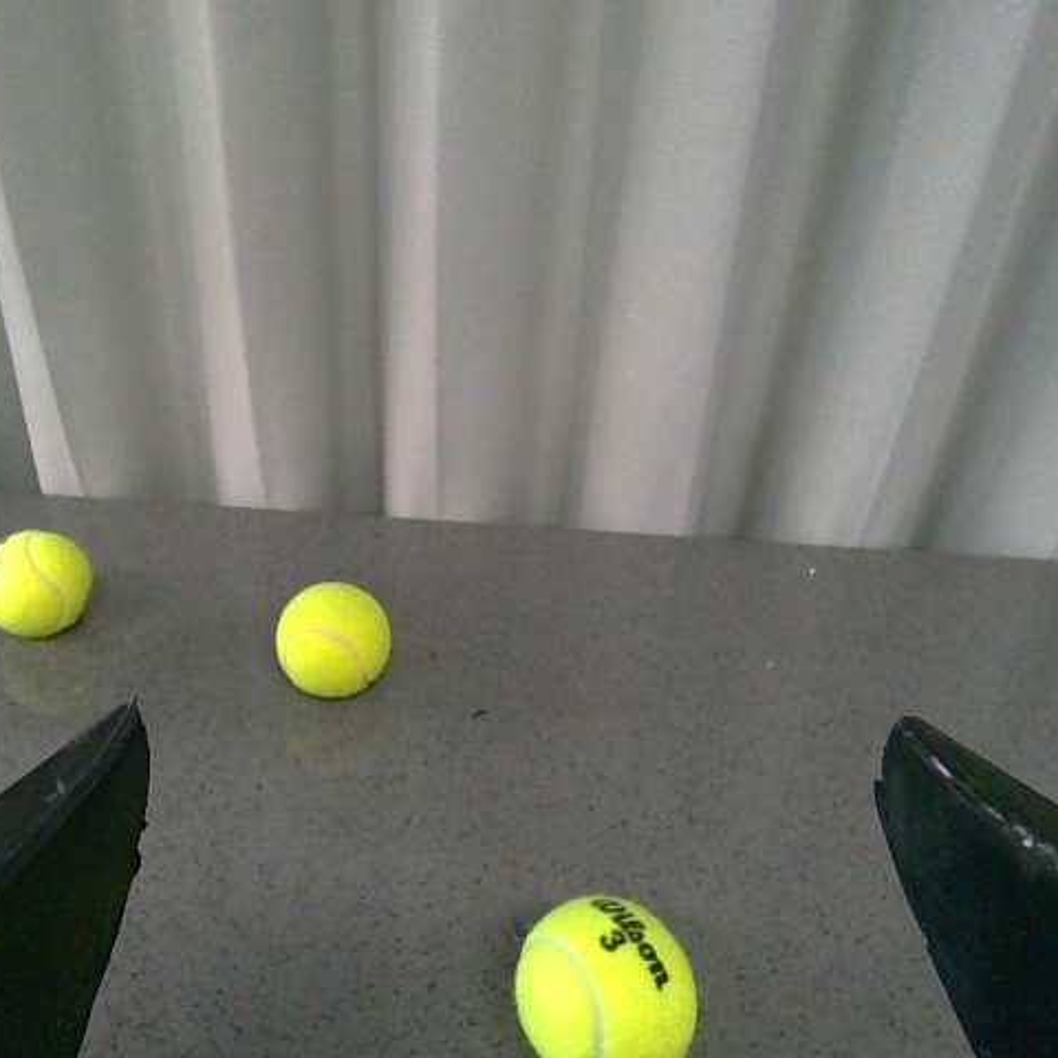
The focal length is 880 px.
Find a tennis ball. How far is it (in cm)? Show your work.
Position in the image: (607, 990)
Endpoints: (516, 976), (691, 976)
Size in the image = 691 - 516 = 175 px
Physical size ≈ 6.2 cm
Depth = focal length · physical size / size in the image = 880 · 6.2 / 175 = 31.2 cm
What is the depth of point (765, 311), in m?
0.633
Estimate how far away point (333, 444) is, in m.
0.716
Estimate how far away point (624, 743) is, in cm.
50.0
